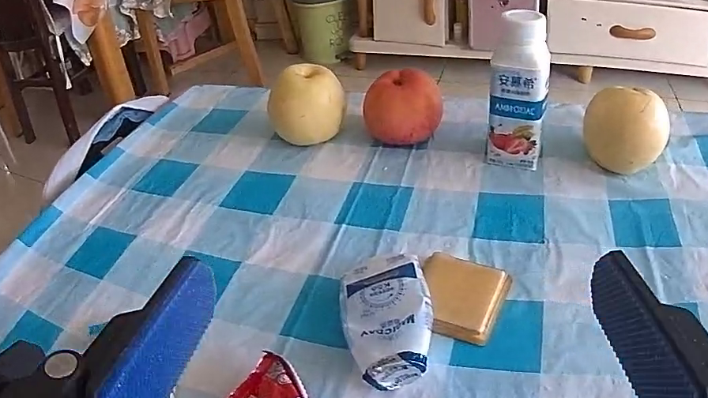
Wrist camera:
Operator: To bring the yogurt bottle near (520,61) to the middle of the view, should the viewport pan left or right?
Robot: right
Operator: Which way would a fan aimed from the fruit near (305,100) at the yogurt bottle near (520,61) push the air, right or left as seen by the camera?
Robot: right
